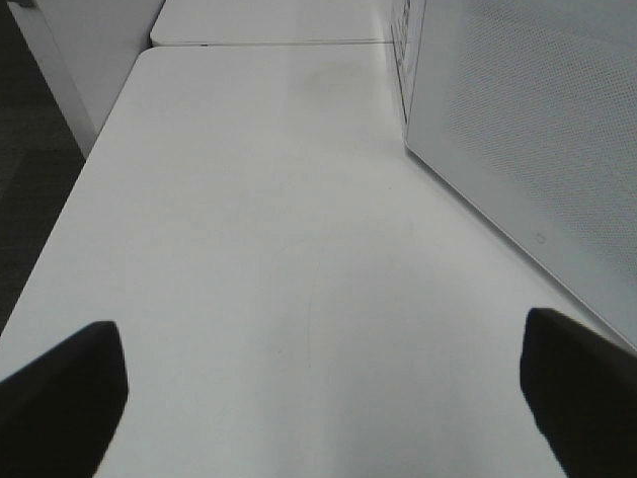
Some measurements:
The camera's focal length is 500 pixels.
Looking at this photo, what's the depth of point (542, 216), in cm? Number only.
41.0
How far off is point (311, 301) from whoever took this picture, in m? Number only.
0.423
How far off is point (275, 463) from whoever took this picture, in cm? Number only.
34.0
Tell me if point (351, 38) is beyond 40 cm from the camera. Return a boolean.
True
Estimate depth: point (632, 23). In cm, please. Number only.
28.0
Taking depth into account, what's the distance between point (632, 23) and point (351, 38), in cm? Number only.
48.3
